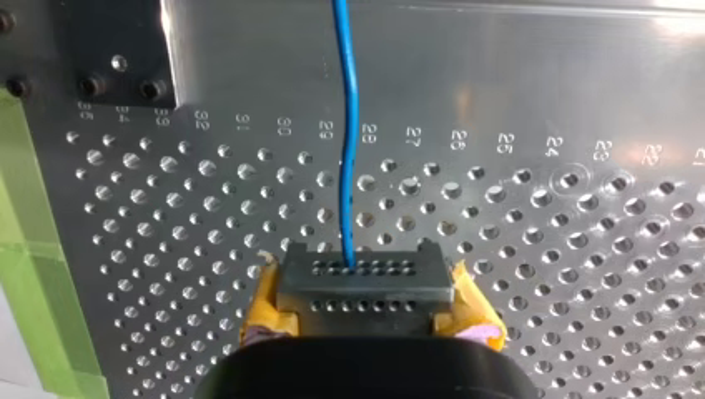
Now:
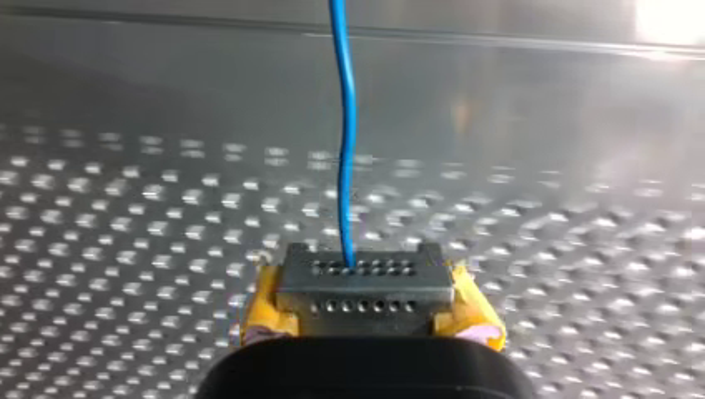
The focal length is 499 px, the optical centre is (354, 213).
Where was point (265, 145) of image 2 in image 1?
[595, 139]
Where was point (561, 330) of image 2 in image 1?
out of view
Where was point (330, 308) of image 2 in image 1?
moved
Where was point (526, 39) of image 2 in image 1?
out of view
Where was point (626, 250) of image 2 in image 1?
out of view
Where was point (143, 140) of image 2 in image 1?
[453, 135]
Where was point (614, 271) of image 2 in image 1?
out of view
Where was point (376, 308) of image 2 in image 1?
moved
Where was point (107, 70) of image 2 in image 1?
[433, 61]
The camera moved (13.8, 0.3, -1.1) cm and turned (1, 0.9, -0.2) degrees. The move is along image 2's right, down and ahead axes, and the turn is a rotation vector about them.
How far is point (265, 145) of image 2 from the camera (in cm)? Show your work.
Same point in image 1: (595, 139)
Lens distortion: small
Corrected for the turn = (595, 139) rotated by (-1, -0.9, 0.2) degrees = (585, 149)
Disparity in x = 585 - 265 = 320 px
Pixels from centre = 585 - 354 = 231 px
Depth = (focal length * move right - pixels from centre * move ahead) / disparity = (499 * 13.8 - 231 * (-1.1)) / 320 = (6886.2 - (-254.1)) / 320 = 7140.3 / 320 = 22.3 cm
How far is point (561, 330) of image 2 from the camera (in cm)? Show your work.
Same point in image 1: out of view, so can't triangulate
Depth: about 24.6 cm
